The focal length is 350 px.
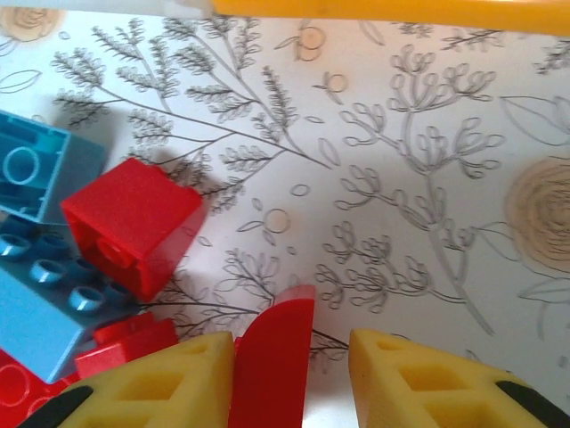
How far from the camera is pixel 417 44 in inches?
4.89

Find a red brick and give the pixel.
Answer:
[274, 362]

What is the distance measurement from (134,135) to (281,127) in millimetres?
58

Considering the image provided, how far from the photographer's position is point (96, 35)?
14.1 cm

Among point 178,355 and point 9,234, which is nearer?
point 178,355

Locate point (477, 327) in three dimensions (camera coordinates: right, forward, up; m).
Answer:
(0.063, 0.114, -0.038)

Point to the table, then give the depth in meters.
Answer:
(427, 177), 0.120 meters

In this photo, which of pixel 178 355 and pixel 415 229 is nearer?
pixel 178 355

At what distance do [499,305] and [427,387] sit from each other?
0.058 meters

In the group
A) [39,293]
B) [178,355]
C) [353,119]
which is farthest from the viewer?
[353,119]

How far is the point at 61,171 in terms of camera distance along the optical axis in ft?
0.373

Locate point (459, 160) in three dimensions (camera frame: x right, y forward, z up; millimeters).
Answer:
(59, 119, 18)

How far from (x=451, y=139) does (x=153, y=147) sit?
10.9 centimetres

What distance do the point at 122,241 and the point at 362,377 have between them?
2.95 inches

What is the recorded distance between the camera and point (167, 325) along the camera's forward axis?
12.2 centimetres

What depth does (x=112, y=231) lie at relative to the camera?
10.2 cm

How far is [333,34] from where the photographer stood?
0.128 m

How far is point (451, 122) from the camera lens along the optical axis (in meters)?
0.120

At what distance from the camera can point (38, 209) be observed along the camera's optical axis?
11.6cm
